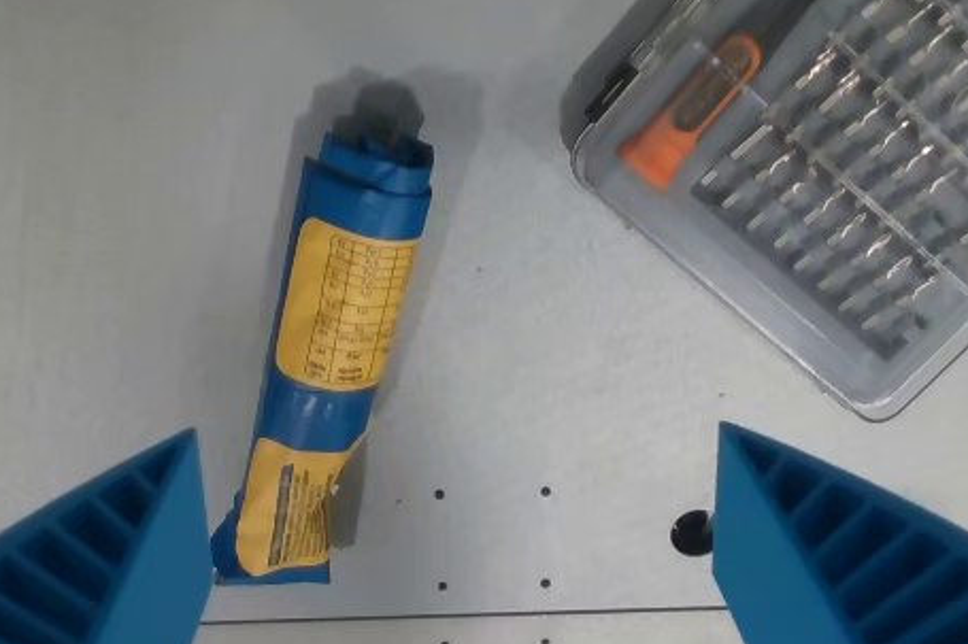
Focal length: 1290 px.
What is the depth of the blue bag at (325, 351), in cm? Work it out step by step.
Actual span ≈ 14.9 cm
Endpoints: (269, 580), (385, 114)
Span in pixels = √((385 - 269)² + (580 - 114)²) = 480 px
Distance from the camera = focal length · actual span / span in pixels = 1290 · 14.9 / 480 = 40.0 cm
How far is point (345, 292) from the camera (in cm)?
36.8
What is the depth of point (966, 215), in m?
0.382
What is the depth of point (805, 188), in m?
0.376
